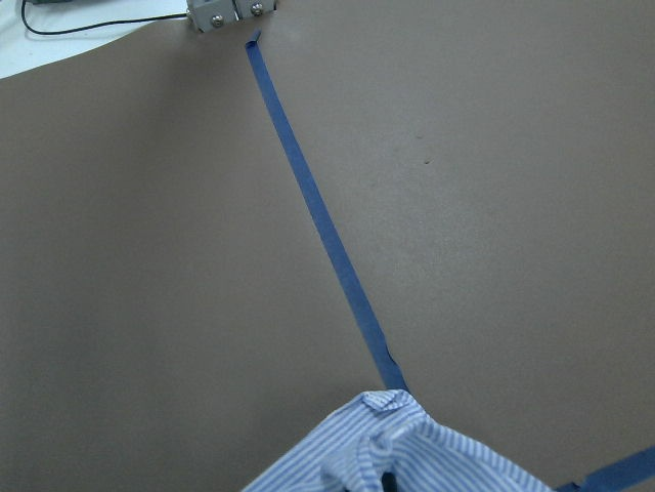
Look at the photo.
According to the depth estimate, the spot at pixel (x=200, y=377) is 9.3 in from the camera.
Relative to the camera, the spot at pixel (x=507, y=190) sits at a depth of 10.9 in.
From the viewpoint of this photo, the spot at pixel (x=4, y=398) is 9.5 in away.
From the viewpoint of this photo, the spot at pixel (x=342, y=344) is 9.4 in away.
